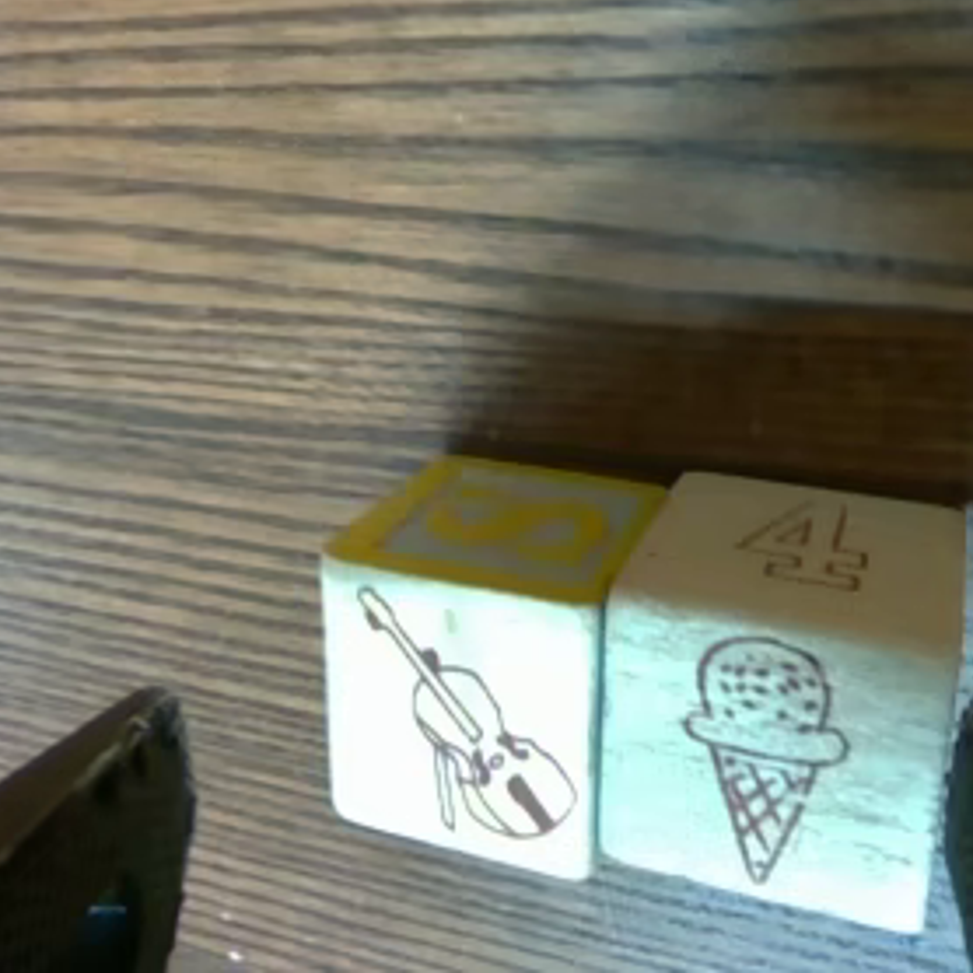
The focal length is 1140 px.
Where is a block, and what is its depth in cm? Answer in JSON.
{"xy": [789, 593], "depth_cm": 10.1}
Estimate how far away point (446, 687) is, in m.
0.109
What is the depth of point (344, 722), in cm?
11.4
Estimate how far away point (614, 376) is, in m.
0.128
